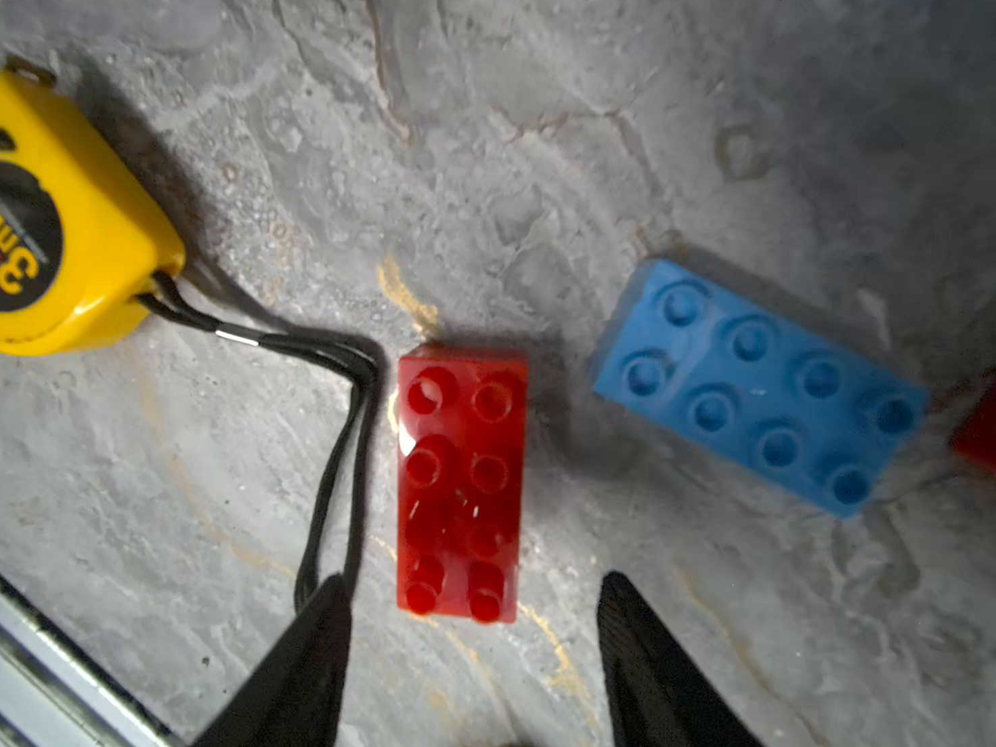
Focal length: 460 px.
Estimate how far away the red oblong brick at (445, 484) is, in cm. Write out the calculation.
Real span ≈ 3.1 cm
Edge pixels: (398, 482), (522, 488)
Apparent span = √((522 - 398)² + (488 - 482)²) = 124 px
Distance = focal length × real span / apparent span = 460 × 3.1 / 124 = 11.5 cm
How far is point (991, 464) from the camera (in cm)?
10.5
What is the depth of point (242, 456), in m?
0.14
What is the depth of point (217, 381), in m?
0.14
